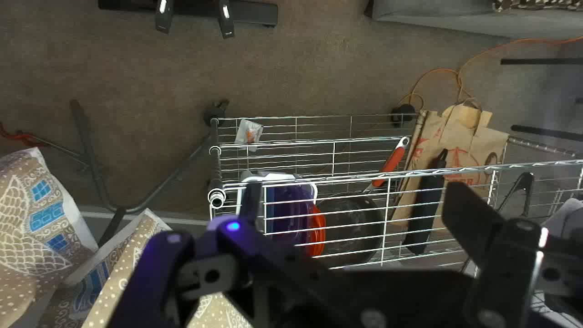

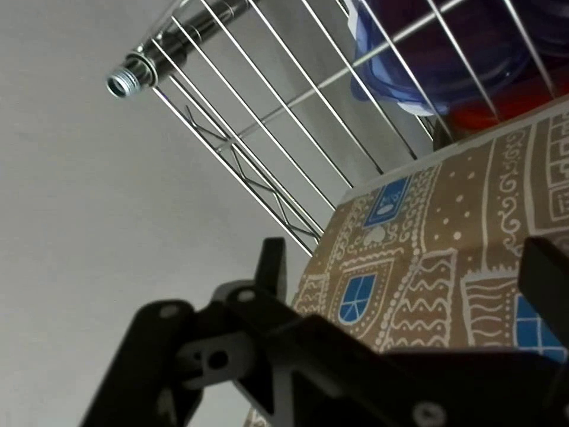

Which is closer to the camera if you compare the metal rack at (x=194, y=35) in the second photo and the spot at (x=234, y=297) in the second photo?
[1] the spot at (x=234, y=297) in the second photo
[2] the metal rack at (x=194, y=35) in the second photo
[1] the spot at (x=234, y=297) in the second photo

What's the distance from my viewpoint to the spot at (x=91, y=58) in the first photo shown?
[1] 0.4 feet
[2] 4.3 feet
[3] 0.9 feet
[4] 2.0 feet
[2] 4.3 feet

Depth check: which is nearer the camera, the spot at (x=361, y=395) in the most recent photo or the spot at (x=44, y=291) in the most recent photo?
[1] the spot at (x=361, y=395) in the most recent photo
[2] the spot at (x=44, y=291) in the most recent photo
[1] the spot at (x=361, y=395) in the most recent photo

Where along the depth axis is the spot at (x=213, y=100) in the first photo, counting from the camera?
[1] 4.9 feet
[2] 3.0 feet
[1] 4.9 feet

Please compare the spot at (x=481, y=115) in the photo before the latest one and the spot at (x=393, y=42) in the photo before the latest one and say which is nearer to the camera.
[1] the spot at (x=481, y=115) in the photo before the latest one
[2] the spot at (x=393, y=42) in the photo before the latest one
[1] the spot at (x=481, y=115) in the photo before the latest one

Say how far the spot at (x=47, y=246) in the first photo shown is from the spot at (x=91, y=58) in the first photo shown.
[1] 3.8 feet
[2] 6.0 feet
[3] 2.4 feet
[1] 3.8 feet

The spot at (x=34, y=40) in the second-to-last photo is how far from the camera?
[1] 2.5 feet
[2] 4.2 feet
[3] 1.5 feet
[2] 4.2 feet

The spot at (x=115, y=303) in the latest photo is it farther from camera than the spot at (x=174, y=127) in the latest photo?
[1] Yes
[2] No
[2] No

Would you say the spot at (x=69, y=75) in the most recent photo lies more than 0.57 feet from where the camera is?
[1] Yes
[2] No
[1] Yes

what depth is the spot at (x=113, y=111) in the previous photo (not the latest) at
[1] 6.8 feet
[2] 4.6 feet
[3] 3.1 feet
[2] 4.6 feet

